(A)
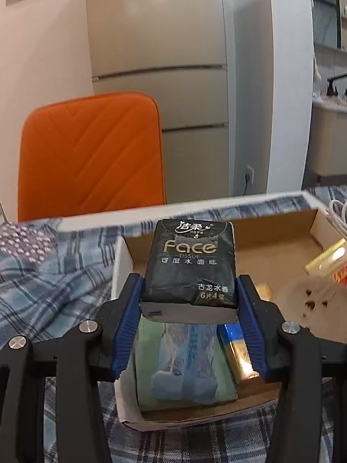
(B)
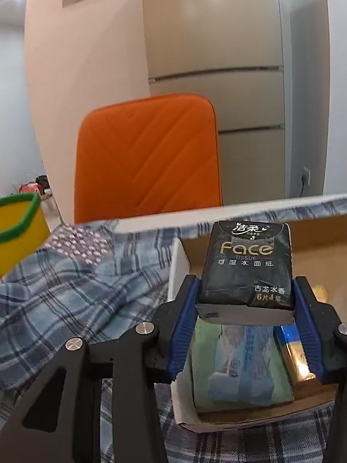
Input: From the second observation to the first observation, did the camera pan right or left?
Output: Right
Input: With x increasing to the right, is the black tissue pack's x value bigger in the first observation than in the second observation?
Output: No
